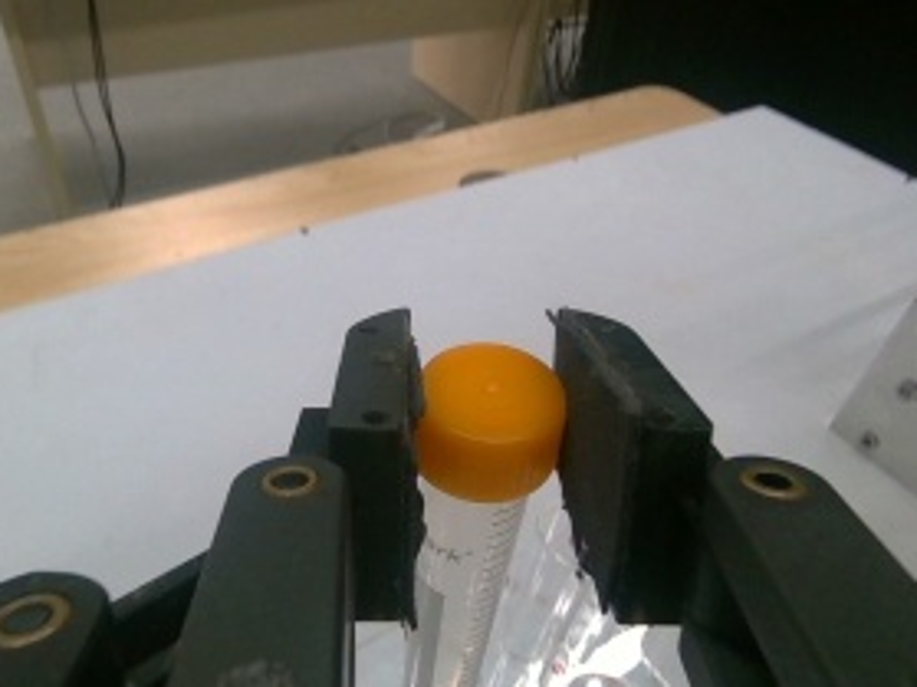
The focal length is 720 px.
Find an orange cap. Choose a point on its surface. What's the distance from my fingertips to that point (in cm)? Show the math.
Where the fingertips would meet: pixel (473, 374), depth ≈ 11.2 cm
Orange cap: pixel (491, 425), depth ≈ 9.3 cm
Ahead = object depth − fingertip depth = 9.3 − 11.2 = -1.9 cm
Right of the fingertips ≈ 0.1 cm
Down from the fingertips ≈ 0.6 cm
Distance = √(ahead² + right² + down²) = √((-1.9)² + 0.1² + 0.6²) = 2.0 cm
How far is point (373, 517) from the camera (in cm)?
7.8
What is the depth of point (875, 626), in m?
0.05
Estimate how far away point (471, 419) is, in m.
0.09
